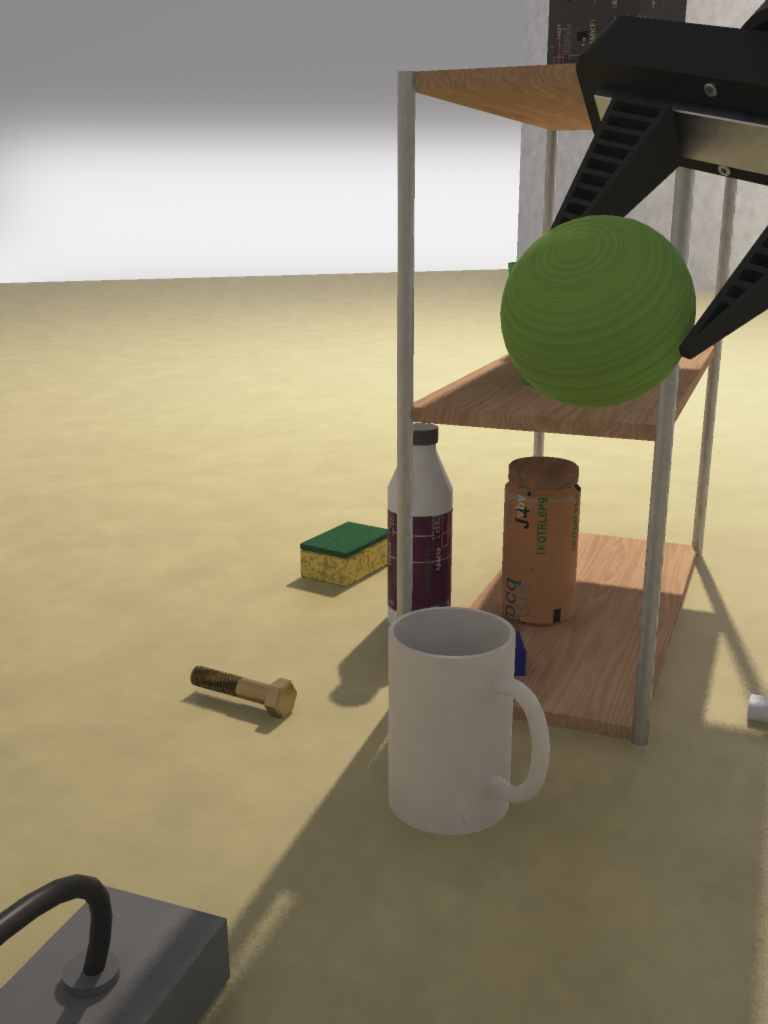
**how far away is the bottle at pixel x=425, y=527 from the camera in this shot
a) 11.3 inches
b) 33.6 inches
c) 19.5 inches**
b

**how far away is the jar at pixel x=540, y=541 from the camera in this shot
a) 32.9 inches
b) 20.1 inches**
a

**how far away is the mug at pixel x=457, y=721 from the camera in this shot
a) 22.7 inches
b) 44.6 inches
c) 11.5 inches
d) 5.8 inches**
a

**how far away is the spot at x=579, y=291 from the camera in this shot
a) 4.7 inches
b) 3.0 inches
c) 11.6 inches
d) 7.4 inches**
c

**how far away is the bolt at pixel x=248, y=690 from the camera in this shot
a) 54.9 inches
b) 103.4 inches
c) 29.1 inches
d) 194.8 inches**
c

**how far away is the spot at x=580, y=398 from the camera in this shot
a) 22.1 inches
b) 12.3 inches
c) 6.8 inches
d) 3.8 inches**
b

**How far away does the spot at x=410, y=538 sit from the point where this was shot?
a) 15.2 inches
b) 28.4 inches**
b

